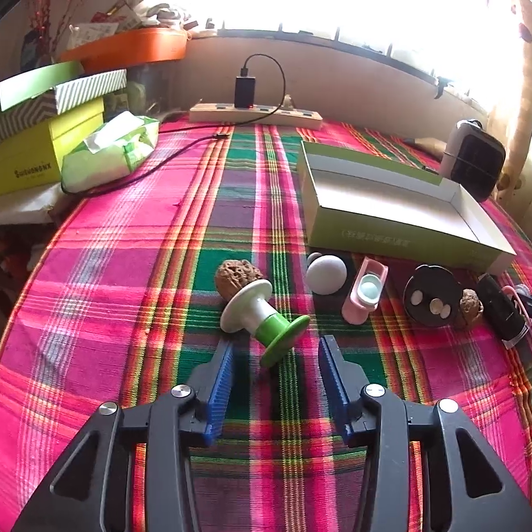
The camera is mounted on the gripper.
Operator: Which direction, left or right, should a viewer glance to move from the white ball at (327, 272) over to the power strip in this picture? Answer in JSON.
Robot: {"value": "left"}
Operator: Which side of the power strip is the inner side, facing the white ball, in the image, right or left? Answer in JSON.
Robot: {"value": "right"}
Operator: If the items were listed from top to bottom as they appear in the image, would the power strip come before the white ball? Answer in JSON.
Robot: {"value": "yes"}
